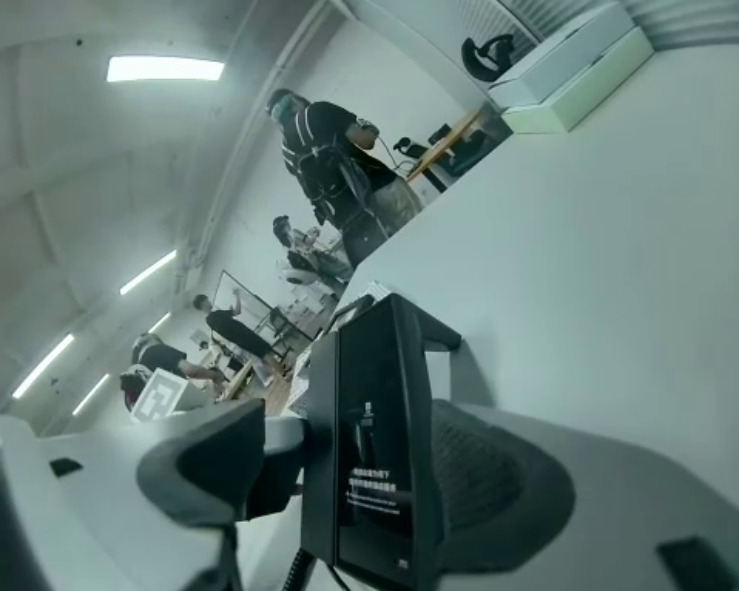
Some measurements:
Which is at a greater distance from the camera, the phone near (381, 439) or the surface at (167, 400)? Answer in a sentence. Answer: Between the phone near (381, 439) and the surface at (167, 400), the greater distance from the camera belongs to the surface at (167, 400).
What is the distance between the camera and the surface at (347, 324)? Answer in a sentence. Answer: The photo places the surface at (347, 324) at a depth of 20.2cm.
Between the surface at (403, 127) and the surface at (460, 351), what's closest to the camera? Answer in a sentence. Answer: When the surface at (403, 127) and the surface at (460, 351) are compared by distance to the camera, the closer is the surface at (460, 351).
